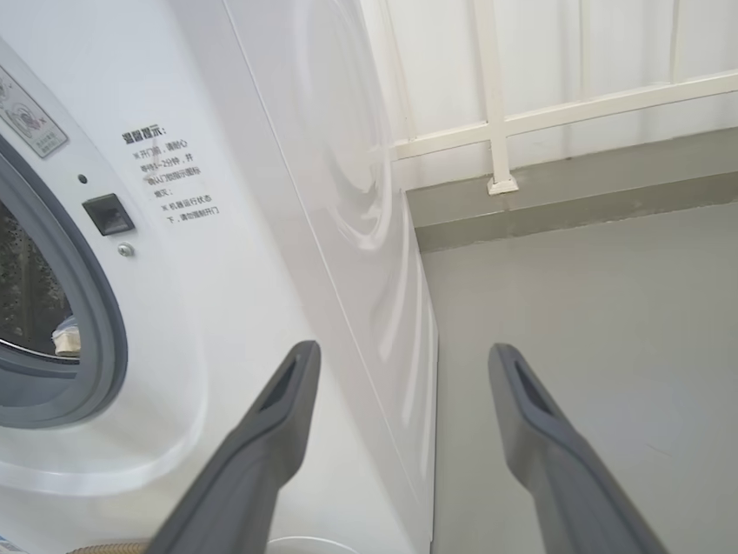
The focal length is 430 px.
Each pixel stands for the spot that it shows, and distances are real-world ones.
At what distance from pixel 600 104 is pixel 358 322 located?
75.4 centimetres

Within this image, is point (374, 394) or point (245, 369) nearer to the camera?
point (245, 369)

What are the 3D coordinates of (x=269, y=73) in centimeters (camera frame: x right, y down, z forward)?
(-5.1, -10.6, 22.5)

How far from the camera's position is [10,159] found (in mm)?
227

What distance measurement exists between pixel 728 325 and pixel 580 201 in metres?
0.353

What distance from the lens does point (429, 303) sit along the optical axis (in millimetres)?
659

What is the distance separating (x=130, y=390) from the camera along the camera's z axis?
32.3 cm

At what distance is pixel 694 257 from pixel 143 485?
2.720ft

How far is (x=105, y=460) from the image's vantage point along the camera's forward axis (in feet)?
1.259

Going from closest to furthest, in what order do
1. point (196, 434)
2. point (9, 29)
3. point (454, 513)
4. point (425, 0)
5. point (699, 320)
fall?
point (9, 29) → point (196, 434) → point (454, 513) → point (699, 320) → point (425, 0)

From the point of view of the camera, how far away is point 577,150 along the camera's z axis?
92.2 centimetres

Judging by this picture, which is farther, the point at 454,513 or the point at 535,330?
the point at 535,330

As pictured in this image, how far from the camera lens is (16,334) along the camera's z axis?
0.498m

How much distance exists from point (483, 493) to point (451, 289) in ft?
1.313

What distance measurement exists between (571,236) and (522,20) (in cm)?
41.1

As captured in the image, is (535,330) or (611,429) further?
(535,330)

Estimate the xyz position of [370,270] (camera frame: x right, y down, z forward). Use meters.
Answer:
(0.003, -0.005, 0.365)

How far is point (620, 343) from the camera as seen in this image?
1.919 ft

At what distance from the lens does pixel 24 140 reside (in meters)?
0.219

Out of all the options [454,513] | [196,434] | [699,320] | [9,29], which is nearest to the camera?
[9,29]

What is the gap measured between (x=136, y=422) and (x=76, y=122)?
246 mm

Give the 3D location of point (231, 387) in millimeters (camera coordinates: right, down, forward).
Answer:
(-85, 69, 269)

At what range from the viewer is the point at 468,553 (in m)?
0.431
